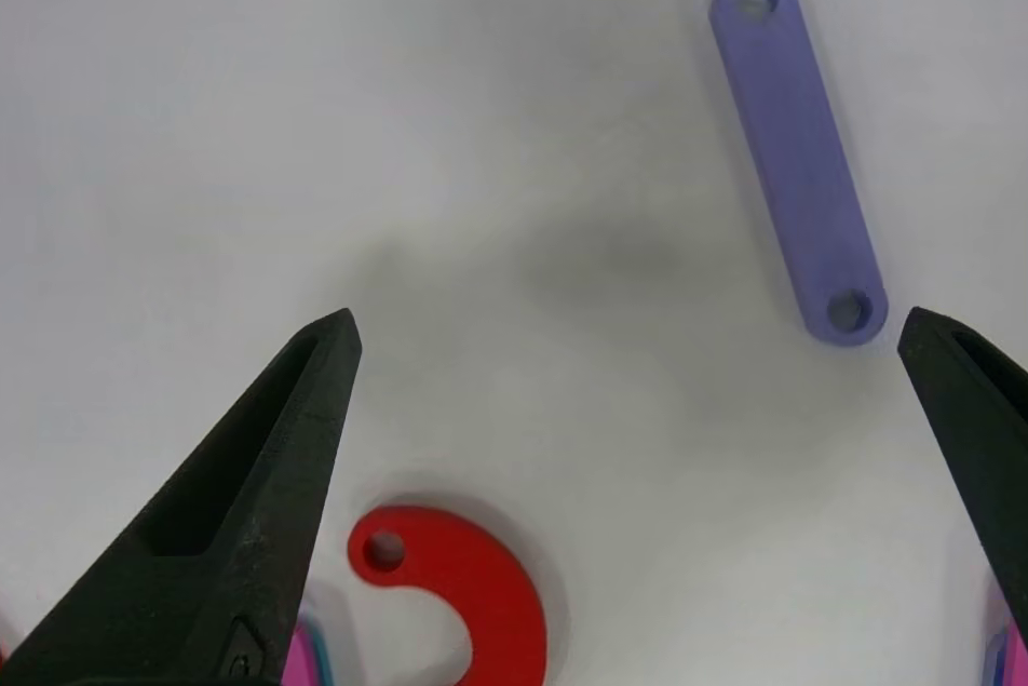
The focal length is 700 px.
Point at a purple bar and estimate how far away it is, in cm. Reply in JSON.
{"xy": [755, 11], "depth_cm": 15.5}
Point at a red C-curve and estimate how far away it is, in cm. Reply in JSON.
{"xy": [452, 562], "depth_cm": 16.6}
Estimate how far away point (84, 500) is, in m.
0.173
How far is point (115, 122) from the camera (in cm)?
16.5
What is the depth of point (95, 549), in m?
0.174
